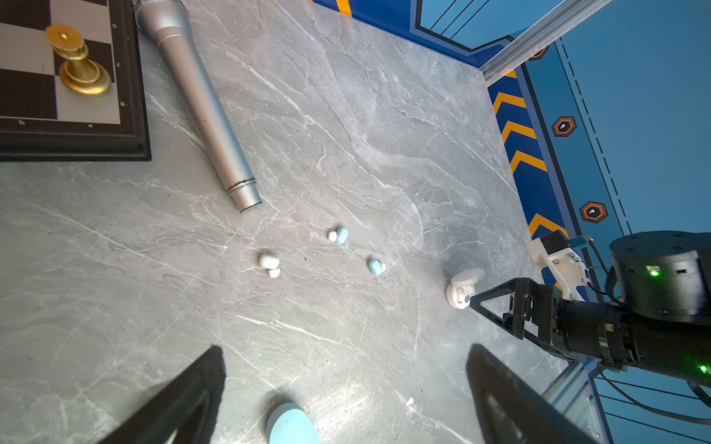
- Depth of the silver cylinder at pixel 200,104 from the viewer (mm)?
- 250 mm or so.
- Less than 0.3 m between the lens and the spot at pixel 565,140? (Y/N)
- N
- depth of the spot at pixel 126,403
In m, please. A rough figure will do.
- About 0.20 m from the camera.
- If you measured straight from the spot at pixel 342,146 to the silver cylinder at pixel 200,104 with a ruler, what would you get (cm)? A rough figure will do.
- approx 19 cm
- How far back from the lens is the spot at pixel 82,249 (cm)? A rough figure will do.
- About 21 cm.
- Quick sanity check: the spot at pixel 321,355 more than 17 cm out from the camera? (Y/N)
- Y
